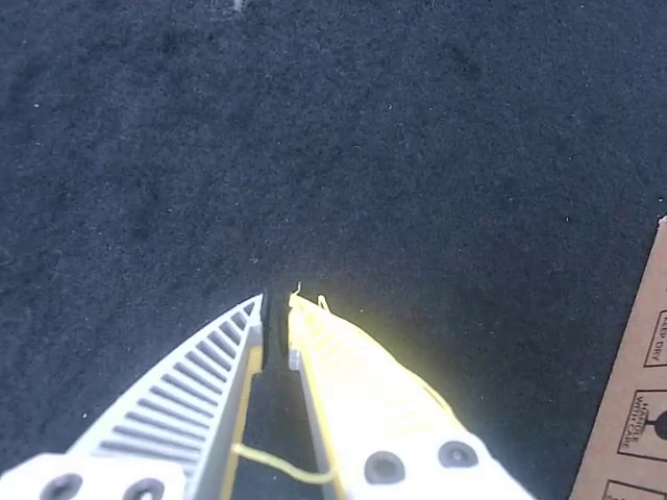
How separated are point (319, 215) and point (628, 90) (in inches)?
6.50

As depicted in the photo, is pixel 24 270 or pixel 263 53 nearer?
pixel 24 270

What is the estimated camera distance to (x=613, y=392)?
6.78 inches

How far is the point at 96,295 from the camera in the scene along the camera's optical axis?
155mm

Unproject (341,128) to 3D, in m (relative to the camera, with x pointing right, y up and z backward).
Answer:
(0.008, 0.047, -0.191)

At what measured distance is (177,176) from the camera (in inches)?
6.78

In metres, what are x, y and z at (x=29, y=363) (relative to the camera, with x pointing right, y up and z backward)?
(-0.090, -0.037, -0.146)

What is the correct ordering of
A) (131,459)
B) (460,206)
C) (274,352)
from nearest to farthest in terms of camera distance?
(131,459) → (274,352) → (460,206)

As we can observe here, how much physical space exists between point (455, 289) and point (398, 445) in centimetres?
10.5

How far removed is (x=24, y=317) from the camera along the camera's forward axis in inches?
5.89

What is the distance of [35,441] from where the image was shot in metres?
0.141

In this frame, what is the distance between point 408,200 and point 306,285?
0.053 metres

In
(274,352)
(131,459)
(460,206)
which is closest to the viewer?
(131,459)

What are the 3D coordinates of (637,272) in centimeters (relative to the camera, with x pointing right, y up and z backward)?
(12.8, -1.1, -19.3)

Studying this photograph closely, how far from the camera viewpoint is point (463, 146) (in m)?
0.198

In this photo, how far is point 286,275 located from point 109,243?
0.198 ft

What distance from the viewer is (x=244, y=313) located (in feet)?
0.414

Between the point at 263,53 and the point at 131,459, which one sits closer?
the point at 131,459

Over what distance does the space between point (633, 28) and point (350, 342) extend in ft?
0.772

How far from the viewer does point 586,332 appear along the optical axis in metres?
0.180

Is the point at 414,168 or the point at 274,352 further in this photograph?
the point at 414,168

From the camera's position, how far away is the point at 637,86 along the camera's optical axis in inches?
8.87

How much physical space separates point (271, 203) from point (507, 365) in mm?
103
